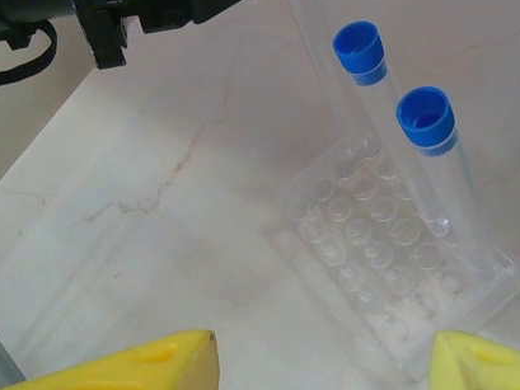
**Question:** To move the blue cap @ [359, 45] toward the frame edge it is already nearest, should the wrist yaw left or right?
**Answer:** Left.

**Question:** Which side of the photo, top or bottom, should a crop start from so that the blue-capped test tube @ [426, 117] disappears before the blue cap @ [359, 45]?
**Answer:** Bottom.

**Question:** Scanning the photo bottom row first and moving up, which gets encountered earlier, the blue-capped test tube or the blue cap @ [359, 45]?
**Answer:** The blue-capped test tube.

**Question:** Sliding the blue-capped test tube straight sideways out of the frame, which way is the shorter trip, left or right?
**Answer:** Right.

